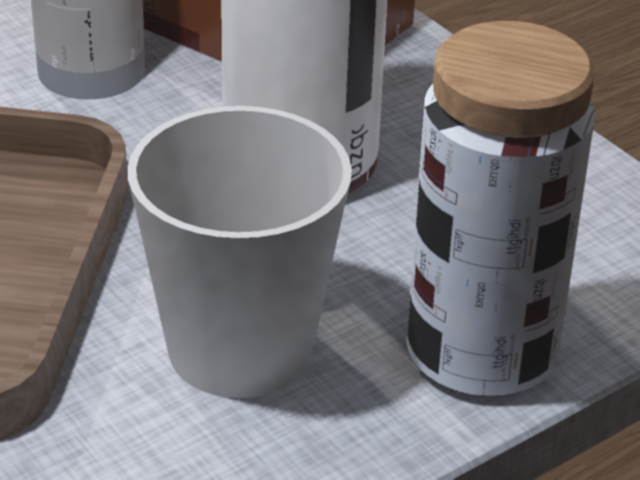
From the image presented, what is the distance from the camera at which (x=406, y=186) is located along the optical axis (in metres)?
0.771

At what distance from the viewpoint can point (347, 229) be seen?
0.745m

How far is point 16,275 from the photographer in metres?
0.710

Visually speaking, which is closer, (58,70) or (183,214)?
(183,214)

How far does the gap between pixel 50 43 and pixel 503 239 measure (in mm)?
287

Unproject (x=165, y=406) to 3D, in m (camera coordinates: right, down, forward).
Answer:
(-0.059, 0.063, 0.656)

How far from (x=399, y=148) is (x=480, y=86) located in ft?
0.686

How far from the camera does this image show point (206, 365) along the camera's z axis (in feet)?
2.134

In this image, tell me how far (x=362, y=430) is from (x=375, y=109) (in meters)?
0.159

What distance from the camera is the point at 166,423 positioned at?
0.649 m

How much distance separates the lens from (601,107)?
7.697 ft

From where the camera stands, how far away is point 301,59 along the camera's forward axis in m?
0.704

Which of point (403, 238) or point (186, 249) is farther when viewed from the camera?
point (403, 238)

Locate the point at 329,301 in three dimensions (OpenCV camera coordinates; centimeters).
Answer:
(0.4, 2.5, 70.7)

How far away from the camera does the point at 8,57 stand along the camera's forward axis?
84.5 centimetres

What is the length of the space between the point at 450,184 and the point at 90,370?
16.5 cm

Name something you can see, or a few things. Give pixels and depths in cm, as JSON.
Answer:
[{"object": "jar", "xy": [499, 205], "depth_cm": 60.1}]
